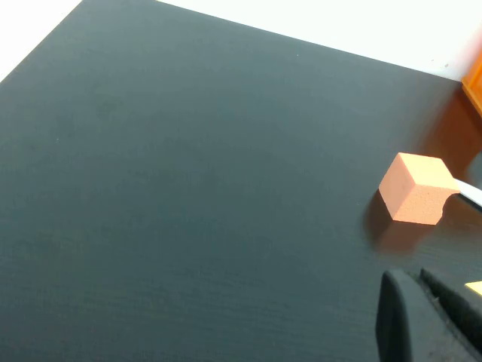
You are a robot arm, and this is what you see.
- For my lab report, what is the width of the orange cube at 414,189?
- 2 in
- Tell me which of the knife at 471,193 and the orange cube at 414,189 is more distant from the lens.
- The knife
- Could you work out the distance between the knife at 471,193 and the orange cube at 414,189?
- 4 in
